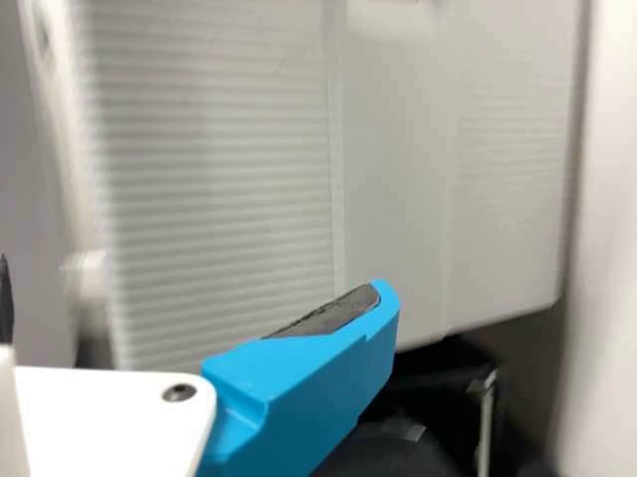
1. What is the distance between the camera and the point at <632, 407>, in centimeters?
27.6 centimeters
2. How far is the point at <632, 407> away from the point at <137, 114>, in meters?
0.321 meters
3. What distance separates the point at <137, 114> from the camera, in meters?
0.180 meters
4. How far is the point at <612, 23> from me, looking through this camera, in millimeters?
238 millimeters
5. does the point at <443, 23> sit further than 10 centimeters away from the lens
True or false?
True
